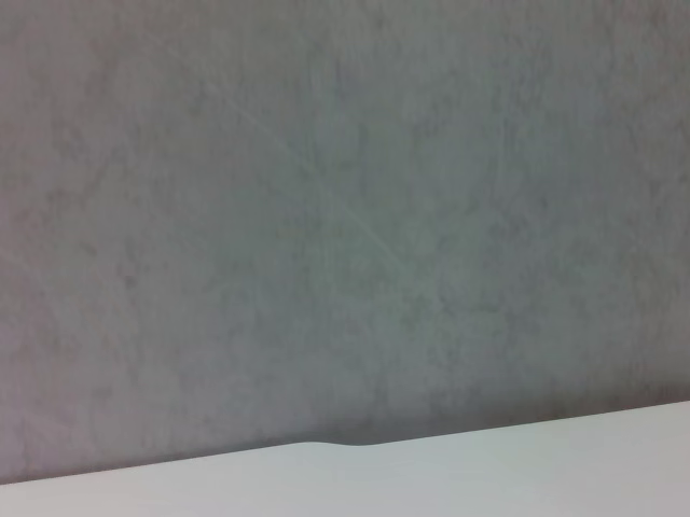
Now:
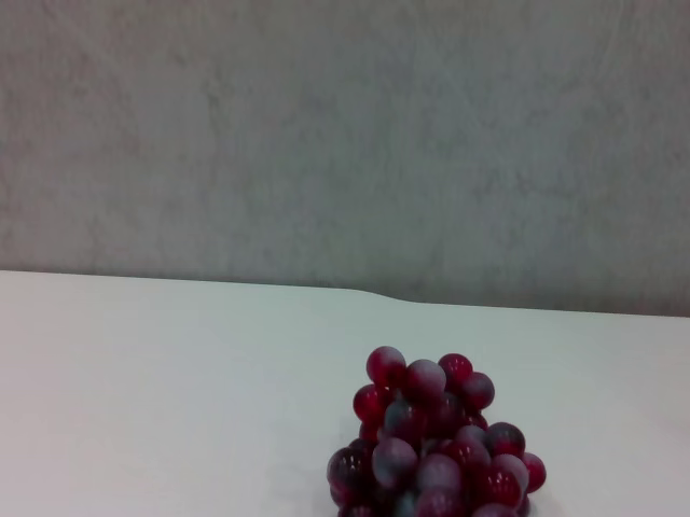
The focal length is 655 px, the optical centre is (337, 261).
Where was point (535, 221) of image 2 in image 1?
[468, 339]
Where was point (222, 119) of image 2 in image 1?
[140, 297]
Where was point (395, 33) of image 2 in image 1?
[297, 190]
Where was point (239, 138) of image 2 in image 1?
[161, 312]
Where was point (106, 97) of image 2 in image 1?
[18, 297]
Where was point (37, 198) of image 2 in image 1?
out of view
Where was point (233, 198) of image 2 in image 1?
[163, 372]
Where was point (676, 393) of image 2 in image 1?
[637, 502]
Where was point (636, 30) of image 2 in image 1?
[520, 150]
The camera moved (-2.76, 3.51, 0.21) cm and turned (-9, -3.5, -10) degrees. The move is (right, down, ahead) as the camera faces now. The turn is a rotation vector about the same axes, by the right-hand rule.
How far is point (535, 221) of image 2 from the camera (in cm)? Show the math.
Same point in image 1: (468, 339)
Lens distortion: small
With the camera's turn undone = (468, 339) rotated by (9, 3.5, 10) degrees = (502, 262)
Shift in y = 262 - 221 = 41 px
Pixels from centre = 262 - 261 = 1 px
Depth = (focal length * move down - pixels from centre * move ahead) / shift = (655 * 3.51 - 1 * 0.21) / 41 = (2299.05 - 0.21) / 41 = 2298.84 / 41 = 56.1 cm
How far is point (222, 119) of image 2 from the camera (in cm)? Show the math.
Same point in image 1: (140, 297)
Lens distortion: small
With the camera's turn undone = (140, 297) rotated by (9, 3.5, 10) degrees = (187, 163)
Shift in y = 163 - 119 = 44 px
Pixels from centre = 163 - 261 = -98 px
Depth = (focal length * move down - pixels from centre * move ahead) / shift = (655 * 3.51 - (-98) * 0.21) / 44 = (2299.05 - (-20.58)) / 44 = 2319.63 / 44 = 52.7 cm
